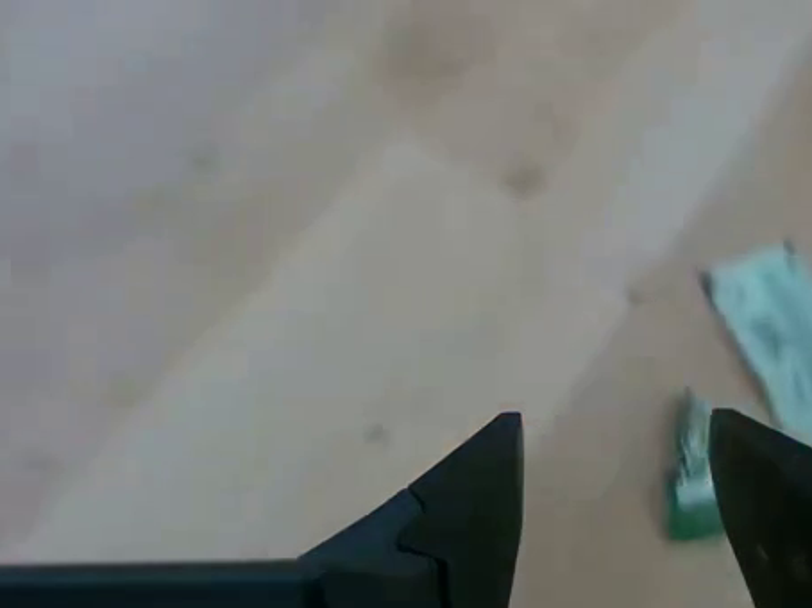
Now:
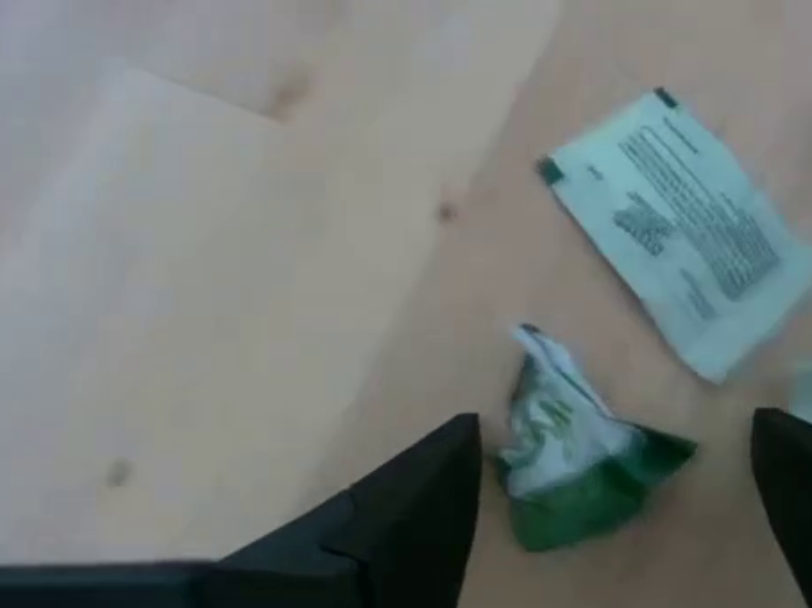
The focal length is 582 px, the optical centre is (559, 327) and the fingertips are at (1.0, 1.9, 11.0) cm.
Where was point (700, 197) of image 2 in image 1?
[807, 323]
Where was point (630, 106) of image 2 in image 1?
[768, 250]
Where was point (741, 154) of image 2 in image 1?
out of view
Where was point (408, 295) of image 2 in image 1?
[602, 350]
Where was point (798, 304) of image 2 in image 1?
out of view
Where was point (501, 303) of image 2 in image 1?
[668, 367]
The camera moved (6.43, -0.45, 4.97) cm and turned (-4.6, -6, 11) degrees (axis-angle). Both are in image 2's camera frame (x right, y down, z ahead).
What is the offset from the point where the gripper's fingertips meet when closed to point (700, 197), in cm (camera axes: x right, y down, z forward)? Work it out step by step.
Match in image 1: (807, 323)
Lens distortion: small
Without the rotation = (807, 323) rotated by (4.6, 6, -11) degrees = (874, 219)
Shift in x = 874 - 700 = 174 px
Pixels from centre = 874 - 559 = 315 px
Depth = (focal length × move right - pixels from centre × move ahead) / shift = (582 × 6.43 - 315 × 4.97) / 174 = (3742.26 - 1565.55) / 174 = 2176.71 / 174 = 12.5 cm
Right of the camera = (x - centre x) × depth / focal length = (700 - 559) × 12.5 / 582 = 3.0 cm
Down from the camera = (y - centre y) × depth / focal length = (197 - 327) × 12.5 / 582 = -2.8 cm
Offset = (right, down, depth) - fingertips = (3.0, -2.8, 12.5) - (1.0, 1.9, 11.0) = (2.0, -4.7, 1.5) cm
Between the fingers? no
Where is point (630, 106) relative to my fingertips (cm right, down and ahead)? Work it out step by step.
Match in image 1: (768, 250)
Lens distortion: small
Without the rotation = (768, 250) rotated by (4.6, 6, -11) degrees = (819, 150)
Shift in x = 819 - 630 = 189 px
Pixels from centre = 819 - 559 = 260 px
Depth = (focal length × move right - pixels from centre × move ahead) / shift = (582 × 6.43 - 260 × 4.97) / 189 = (3742.26 - 1292.2) / 189 = 2450.06 / 189 = 13.0 cm
Right of the camera = (x - centre x) × depth / focal length = (630 - 559) × 13.0 / 582 = 1.6 cm
Down from the camera = (y - centre y) × depth / focal length = (106 - 327) × 13.0 / 582 = -4.9 cm
Offset = (right, down, depth) - fingertips = (1.6, -4.9, 13.0) - (1.0, 1.9, 11.0) = (0.6, -6.8, 2.0) cm
Between the fingers? no
